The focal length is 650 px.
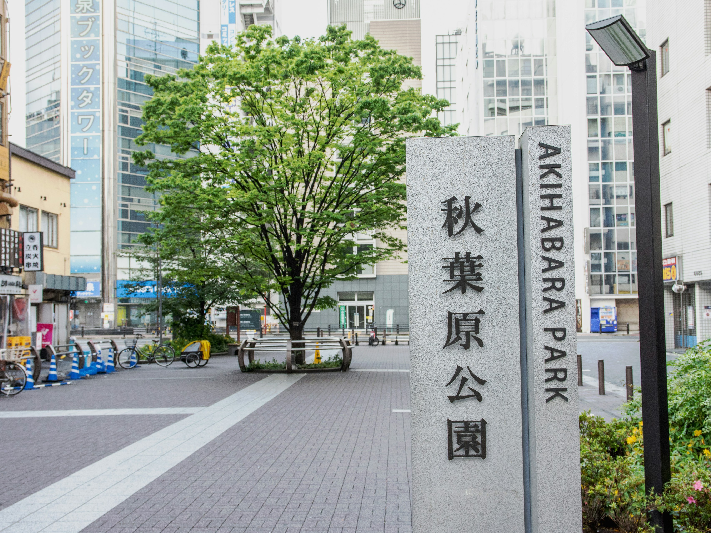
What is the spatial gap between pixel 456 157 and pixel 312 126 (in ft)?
52.5

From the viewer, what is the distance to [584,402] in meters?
12.8

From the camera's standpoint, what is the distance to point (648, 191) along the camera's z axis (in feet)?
14.4

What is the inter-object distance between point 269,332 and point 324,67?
110 ft

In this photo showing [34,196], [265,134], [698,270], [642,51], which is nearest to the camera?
[642,51]

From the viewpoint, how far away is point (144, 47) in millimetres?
64366

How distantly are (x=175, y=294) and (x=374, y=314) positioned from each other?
28.5 m

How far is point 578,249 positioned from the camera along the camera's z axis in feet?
173

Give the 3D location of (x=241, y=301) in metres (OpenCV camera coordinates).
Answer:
(-5.64, 1.74, 32.11)

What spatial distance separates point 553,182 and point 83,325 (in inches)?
2508

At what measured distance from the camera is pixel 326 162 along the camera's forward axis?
1937cm

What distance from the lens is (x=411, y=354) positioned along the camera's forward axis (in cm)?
476

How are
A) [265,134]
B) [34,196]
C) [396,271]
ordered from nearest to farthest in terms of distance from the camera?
[265,134] → [34,196] → [396,271]

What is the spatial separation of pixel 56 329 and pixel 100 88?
3390 cm

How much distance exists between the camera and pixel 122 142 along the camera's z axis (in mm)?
62268

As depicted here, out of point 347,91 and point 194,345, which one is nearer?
point 347,91

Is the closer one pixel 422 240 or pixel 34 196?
pixel 422 240

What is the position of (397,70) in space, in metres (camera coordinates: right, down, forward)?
(1.21, -5.70, 18.94)

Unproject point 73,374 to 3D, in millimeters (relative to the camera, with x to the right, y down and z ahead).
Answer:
(-8617, 3283, 19831)

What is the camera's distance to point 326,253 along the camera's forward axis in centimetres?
2056

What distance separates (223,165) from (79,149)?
154 ft

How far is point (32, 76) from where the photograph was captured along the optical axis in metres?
61.8

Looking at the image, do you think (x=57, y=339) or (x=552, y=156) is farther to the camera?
(x=57, y=339)
